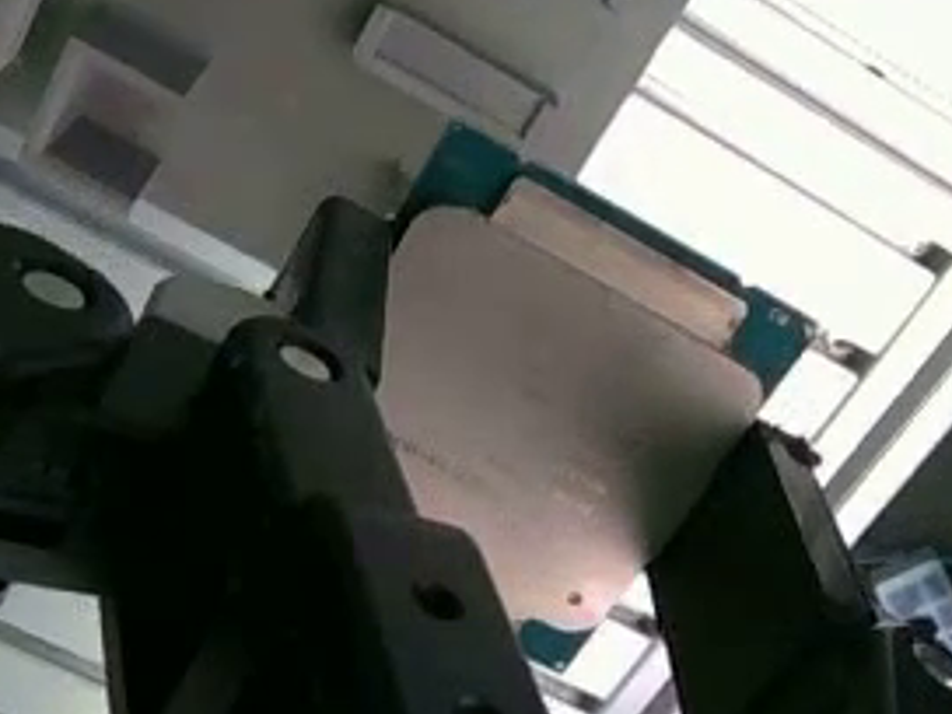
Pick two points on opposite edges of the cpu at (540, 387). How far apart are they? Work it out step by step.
True size ≈ 4.1 cm
Edge pixels: (393, 280), (695, 501)
Apparent size = √((695 - 393)² + (501 - 280)²) = 374 px
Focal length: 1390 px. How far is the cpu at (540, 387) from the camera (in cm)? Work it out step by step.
Depth = focal length × true size / apparent size = 1390 × 4.1 / 374 = 15.2 cm
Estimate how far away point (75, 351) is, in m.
0.100
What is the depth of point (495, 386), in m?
0.144
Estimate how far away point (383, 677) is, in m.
0.076
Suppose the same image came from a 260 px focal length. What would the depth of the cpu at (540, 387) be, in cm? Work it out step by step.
Depth = focal length × true size / apparent size = 260 × 4.1 / 374 = 2.9 cm
